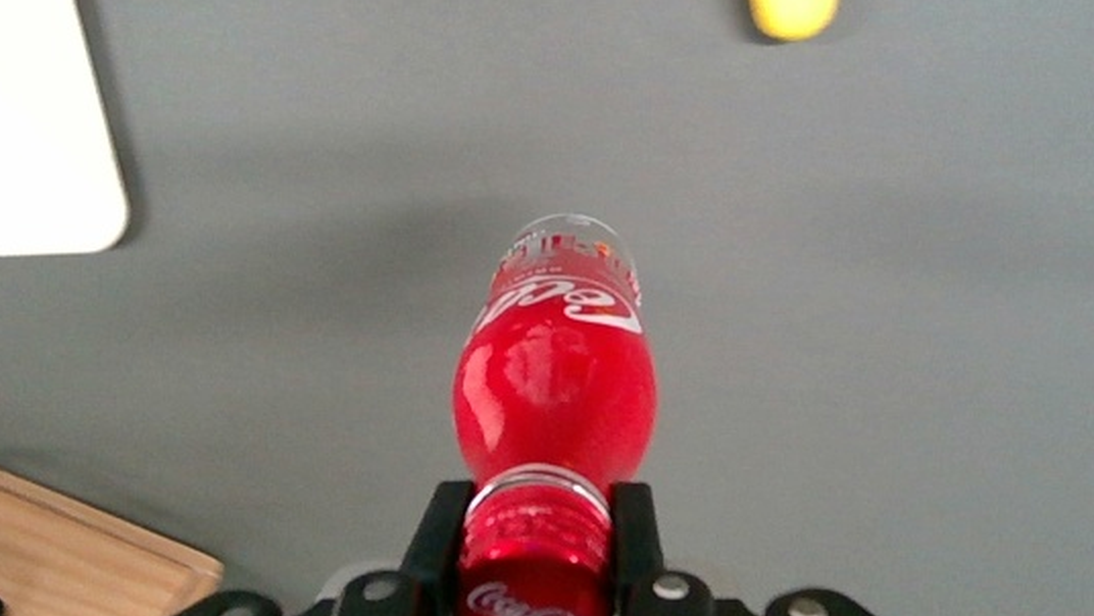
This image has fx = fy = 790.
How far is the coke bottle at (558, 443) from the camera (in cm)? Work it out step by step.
Real span ≈ 4.2 cm
Edges: (460, 443), (648, 443)
Span in the image = 648 − 460 = 188 px
Distance = focal length × real span ÷ span in the image = 790 × 4.2 ÷ 188 = 17.6 cm
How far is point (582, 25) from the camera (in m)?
0.49
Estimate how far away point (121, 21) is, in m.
0.49
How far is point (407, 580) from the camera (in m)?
0.11
